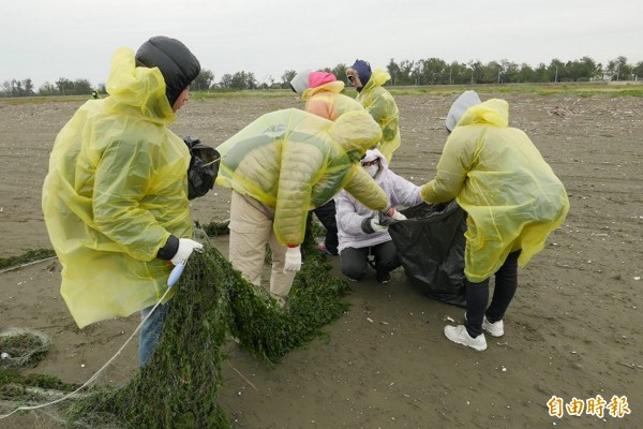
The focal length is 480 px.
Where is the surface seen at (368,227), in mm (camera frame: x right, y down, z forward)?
(344, 99, 3510)

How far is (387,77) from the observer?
5.39 metres

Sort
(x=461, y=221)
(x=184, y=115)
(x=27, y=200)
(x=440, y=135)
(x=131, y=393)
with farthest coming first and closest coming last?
(x=184, y=115), (x=440, y=135), (x=27, y=200), (x=461, y=221), (x=131, y=393)

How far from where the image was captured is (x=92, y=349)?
9.83ft

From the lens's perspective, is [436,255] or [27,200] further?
[27,200]

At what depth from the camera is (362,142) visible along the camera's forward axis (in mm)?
2605

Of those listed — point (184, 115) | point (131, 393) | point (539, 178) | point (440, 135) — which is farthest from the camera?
point (184, 115)

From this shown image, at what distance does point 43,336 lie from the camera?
3062 mm

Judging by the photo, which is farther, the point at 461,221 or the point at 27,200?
the point at 27,200

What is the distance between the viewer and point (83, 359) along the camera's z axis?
2891 millimetres

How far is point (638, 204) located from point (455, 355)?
13.1ft

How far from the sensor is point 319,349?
2.98 meters

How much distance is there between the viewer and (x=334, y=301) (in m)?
3.46

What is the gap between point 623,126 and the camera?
1026 centimetres

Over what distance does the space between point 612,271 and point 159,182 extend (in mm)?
3748

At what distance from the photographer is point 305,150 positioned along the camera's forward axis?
2.50 m

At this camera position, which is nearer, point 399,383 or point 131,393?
point 131,393

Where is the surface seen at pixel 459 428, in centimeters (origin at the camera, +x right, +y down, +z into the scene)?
(69, 107, 239)

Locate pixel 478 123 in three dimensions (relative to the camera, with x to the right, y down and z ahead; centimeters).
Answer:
(90, -52, 274)

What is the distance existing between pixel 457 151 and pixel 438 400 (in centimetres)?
138

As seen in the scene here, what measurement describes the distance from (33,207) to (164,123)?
5.19 m

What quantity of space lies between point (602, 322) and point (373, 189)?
185cm

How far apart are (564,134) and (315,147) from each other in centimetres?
909
